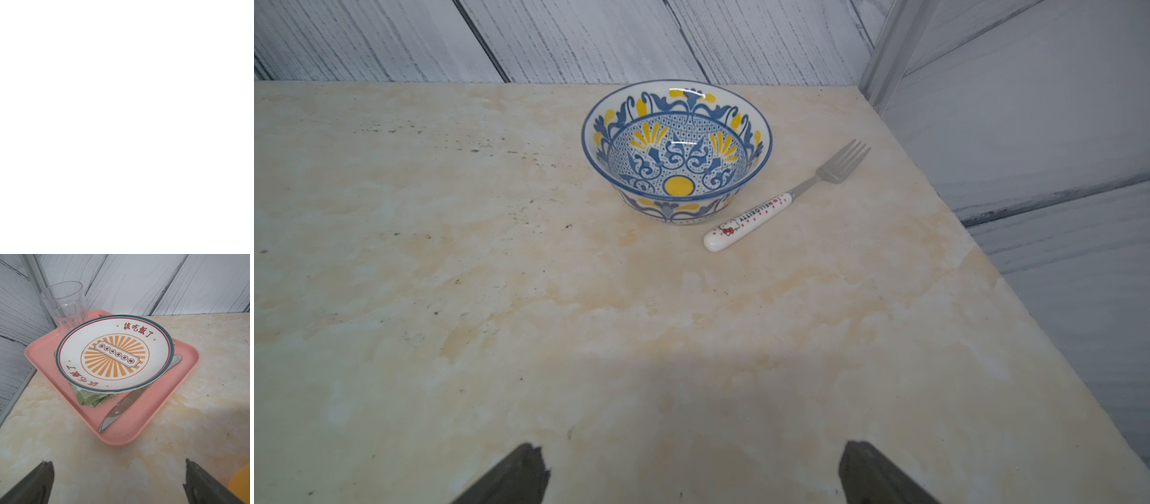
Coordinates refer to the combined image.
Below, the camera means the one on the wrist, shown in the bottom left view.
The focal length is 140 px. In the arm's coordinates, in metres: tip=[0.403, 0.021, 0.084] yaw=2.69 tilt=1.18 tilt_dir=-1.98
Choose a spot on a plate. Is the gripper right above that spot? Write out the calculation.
Plate: pixel (114, 353)
Going straight down, the gripper lands at: (118, 480)
Gap right in the picture: about -0.001 m
Gap up in the picture: about 0.175 m
Picture right, in the arm's axes = (cos(yaw), sin(yaw)) = (cos(2.69), sin(2.69)) = (-0.900, 0.436)
Picture up, in the arm's axes = (-sin(yaw), cos(yaw)) = (-0.436, -0.900)
Move = gap right * picture right + gap up * picture up = -0.001 * (-0.900, 0.436) + 0.175 * (-0.436, -0.900) = (-0.075, -0.158) m
Goal = tip + move = (0.403, 0.021) + (-0.075, -0.158) = (0.328, -0.137) m
Length of the move = sqrt((-0.075)^2 + (-0.158)^2) = 0.175 m
Lined up (within 0.02 m)? 0.175 >= 0.02, so no
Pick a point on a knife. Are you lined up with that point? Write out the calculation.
Knife: pixel (125, 403)
Going straight down, the gripper lands at: (118, 480)
Gap right in the picture: about 0.013 m
Gap up in the picture: about 0.088 m
Picture right, in the arm's axes = (cos(yaw), sin(yaw)) = (cos(2.69), sin(2.69)) = (-0.900, 0.436)
Picture up, in the arm's axes = (-sin(yaw), cos(yaw)) = (-0.436, -0.900)
Move = gap right * picture right + gap up * picture up = 0.013 * (-0.900, 0.436) + 0.088 * (-0.436, -0.900) = (-0.050, -0.074) m
Goal = tip + move = (0.403, 0.021) + (-0.050, -0.074) = (0.353, -0.053) m
Length of the move = sqrt((-0.050)^2 + (-0.074)^2) = 0.089 m
Lined up (within 0.02 m)? 0.089 >= 0.02, so no
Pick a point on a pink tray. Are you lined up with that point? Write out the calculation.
Pink tray: pixel (142, 411)
Going straight down, the gripper lands at: (118, 480)
Gap right in the picture: about 0.036 m
Gap up in the picture: about 0.076 m
Picture right, in the arm's axes = (cos(yaw), sin(yaw)) = (cos(2.69), sin(2.69)) = (-0.900, 0.436)
Picture up, in the arm's axes = (-sin(yaw), cos(yaw)) = (-0.436, -0.900)
Move = gap right * picture right + gap up * picture up = 0.036 * (-0.900, 0.436) + 0.076 * (-0.436, -0.900) = (-0.066, -0.053) m
Goal = tip + move = (0.403, 0.021) + (-0.066, -0.053) = (0.337, -0.032) m
Length of the move = sqrt((-0.066)^2 + (-0.053)^2) = 0.085 m
Lined up (within 0.02 m)? 0.085 >= 0.02, so no
